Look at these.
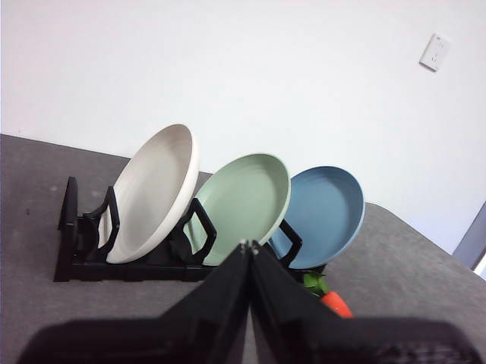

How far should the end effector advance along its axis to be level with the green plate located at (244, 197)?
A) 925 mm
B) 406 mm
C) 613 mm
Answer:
B)
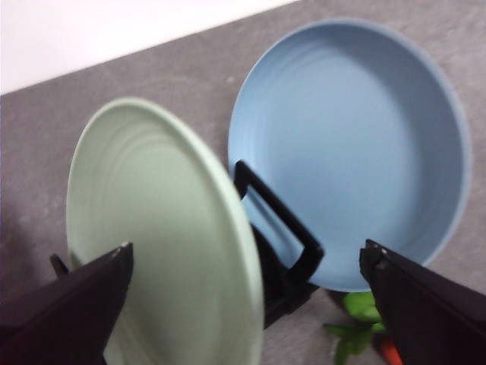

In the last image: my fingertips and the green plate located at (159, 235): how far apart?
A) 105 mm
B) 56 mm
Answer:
A)
